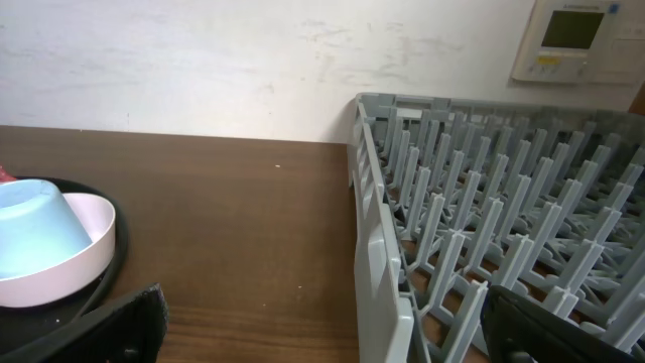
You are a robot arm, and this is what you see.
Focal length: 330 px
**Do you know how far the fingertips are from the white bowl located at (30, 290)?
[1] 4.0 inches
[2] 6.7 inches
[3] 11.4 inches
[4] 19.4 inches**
3

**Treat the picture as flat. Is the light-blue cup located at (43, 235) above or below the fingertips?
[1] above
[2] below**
1

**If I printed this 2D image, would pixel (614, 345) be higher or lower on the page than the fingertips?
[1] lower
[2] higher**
1

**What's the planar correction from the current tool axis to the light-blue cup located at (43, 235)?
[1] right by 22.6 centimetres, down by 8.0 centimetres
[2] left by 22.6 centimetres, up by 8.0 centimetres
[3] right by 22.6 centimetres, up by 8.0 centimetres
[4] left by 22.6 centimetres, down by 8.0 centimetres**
4

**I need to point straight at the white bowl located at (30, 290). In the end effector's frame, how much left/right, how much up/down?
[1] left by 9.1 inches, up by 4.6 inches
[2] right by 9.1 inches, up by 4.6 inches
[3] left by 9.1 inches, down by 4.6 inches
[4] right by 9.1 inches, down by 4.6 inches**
3

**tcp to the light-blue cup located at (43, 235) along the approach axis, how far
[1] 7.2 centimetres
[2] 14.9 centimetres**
2

